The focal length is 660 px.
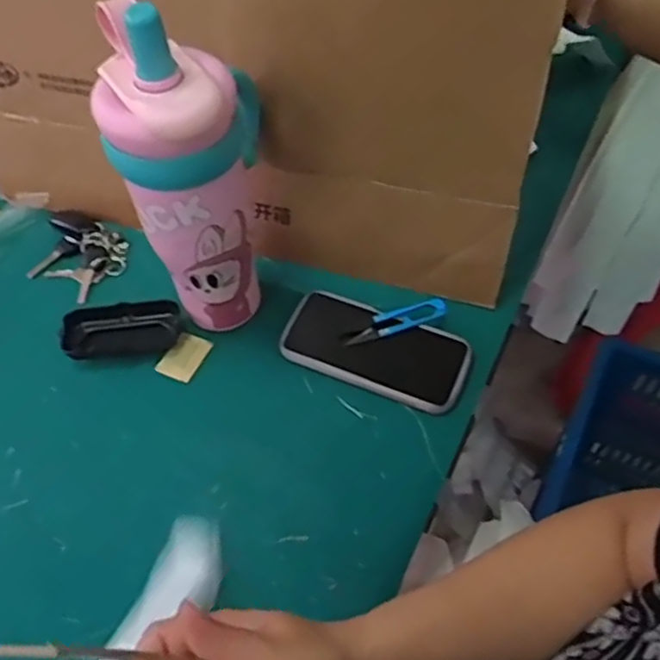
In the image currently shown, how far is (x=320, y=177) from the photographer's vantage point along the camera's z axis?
0.64 metres

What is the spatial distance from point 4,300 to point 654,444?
43.18 inches

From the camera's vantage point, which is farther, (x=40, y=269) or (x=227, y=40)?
(x=40, y=269)

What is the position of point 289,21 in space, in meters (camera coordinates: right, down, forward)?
(-0.035, -0.267, 0.573)

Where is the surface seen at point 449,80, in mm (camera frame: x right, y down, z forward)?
(101, -211, 558)

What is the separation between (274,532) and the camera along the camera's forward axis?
1.775 ft

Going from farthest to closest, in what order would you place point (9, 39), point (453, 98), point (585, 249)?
1. point (585, 249)
2. point (9, 39)
3. point (453, 98)

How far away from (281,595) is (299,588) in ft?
0.05

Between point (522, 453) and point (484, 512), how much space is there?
167 millimetres

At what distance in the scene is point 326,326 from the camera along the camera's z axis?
2.101ft

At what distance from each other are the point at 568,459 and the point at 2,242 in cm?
90.3

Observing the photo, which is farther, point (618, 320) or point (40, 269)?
point (618, 320)

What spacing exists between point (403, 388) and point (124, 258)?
0.34m

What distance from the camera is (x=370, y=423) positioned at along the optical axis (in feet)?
1.96

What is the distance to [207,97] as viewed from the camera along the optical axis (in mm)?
445

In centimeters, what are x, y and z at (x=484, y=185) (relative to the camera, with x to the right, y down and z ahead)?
(14.6, -13.7, 62.5)

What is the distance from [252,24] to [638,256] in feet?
2.28

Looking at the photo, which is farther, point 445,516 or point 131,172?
point 445,516

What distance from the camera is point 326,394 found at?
24.16 inches

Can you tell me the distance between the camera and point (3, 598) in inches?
20.76

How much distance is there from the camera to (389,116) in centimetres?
61.4

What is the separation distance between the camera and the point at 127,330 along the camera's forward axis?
651 mm

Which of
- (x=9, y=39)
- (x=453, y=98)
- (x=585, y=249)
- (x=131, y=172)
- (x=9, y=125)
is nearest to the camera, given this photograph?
(x=131, y=172)
